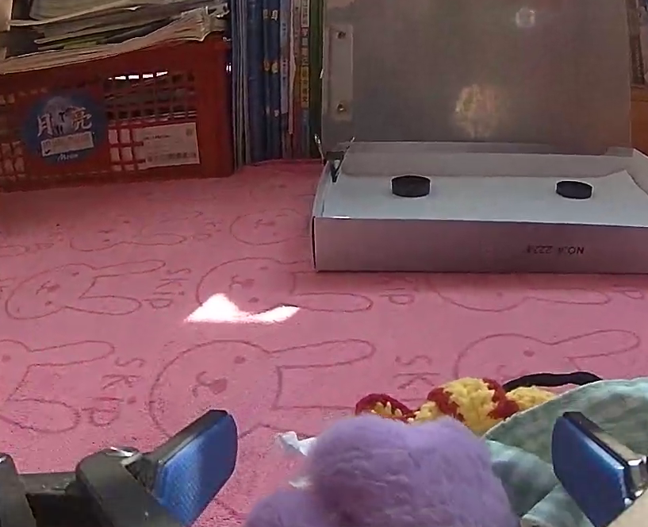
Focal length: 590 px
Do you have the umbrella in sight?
No.
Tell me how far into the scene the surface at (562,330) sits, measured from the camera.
Roughly 292 mm.
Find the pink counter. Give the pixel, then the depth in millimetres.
(96,340), 304 mm
